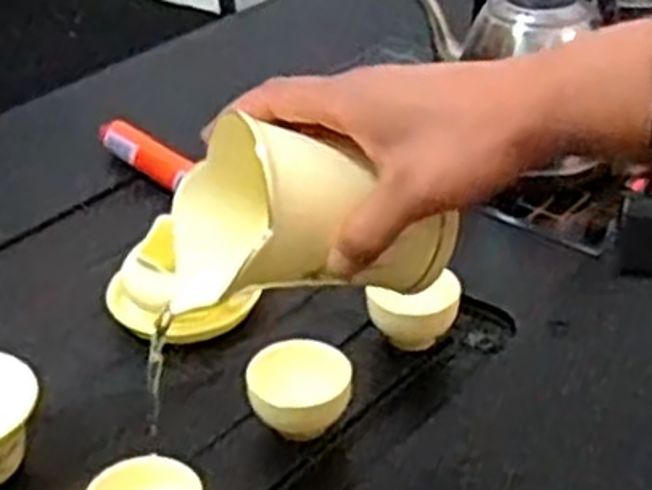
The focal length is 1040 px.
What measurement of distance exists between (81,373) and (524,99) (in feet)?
1.23

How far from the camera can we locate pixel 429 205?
41.9cm

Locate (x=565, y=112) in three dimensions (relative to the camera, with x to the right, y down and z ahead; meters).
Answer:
(0.094, -0.051, 0.407)

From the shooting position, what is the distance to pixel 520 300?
28.14 inches

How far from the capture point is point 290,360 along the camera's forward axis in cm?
59.9

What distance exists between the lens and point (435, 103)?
0.42 metres

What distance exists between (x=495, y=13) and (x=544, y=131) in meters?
0.42

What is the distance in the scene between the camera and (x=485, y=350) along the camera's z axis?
0.68 m

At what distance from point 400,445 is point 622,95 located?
28.3 centimetres

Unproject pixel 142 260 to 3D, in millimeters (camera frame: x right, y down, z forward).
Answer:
(-118, 10, 675)

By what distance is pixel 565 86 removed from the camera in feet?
1.33

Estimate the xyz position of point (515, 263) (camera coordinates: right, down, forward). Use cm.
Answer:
(13.4, 1.3, 73.1)

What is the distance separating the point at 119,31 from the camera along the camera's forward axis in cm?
152.4

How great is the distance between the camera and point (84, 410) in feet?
2.09

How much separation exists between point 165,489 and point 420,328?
204 millimetres

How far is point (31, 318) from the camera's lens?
73.7 cm
